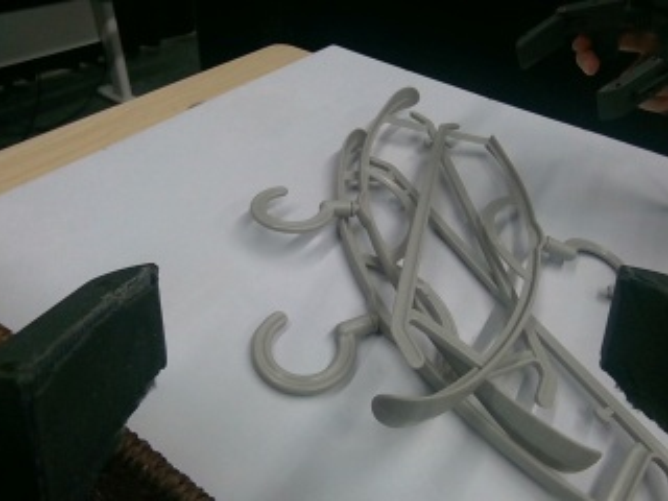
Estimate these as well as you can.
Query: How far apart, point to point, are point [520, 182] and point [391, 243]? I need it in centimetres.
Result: Roughly 17 cm.
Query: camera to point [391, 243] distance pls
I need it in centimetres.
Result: 38 cm.
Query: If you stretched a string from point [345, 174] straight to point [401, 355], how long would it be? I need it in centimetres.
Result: Best guess: 19 cm.
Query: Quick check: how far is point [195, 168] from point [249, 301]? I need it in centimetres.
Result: Looks like 17 cm.
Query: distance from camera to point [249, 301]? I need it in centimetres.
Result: The camera is 32 cm from point [249, 301].
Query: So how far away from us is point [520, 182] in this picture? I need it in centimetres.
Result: Somewhere near 45 cm.
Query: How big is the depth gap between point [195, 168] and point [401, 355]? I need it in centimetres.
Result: Something like 14 cm.
